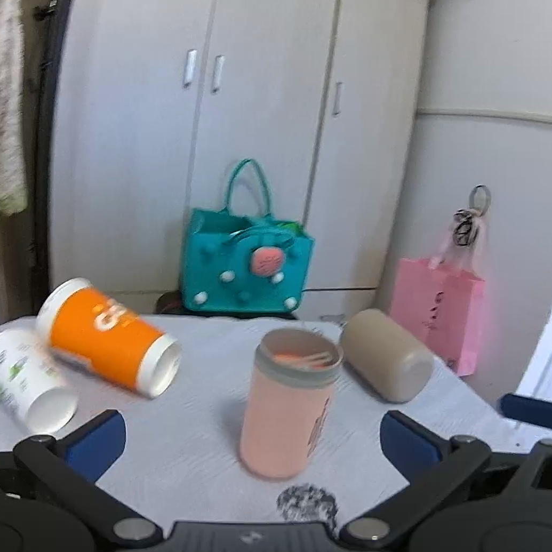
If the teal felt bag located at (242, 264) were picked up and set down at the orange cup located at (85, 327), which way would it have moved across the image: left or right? left
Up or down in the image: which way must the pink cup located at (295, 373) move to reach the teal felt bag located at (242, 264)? up
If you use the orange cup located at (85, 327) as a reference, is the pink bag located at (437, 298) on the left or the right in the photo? right
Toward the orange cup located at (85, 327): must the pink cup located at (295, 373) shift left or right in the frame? left
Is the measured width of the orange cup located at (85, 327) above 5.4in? no
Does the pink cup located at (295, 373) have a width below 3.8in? yes
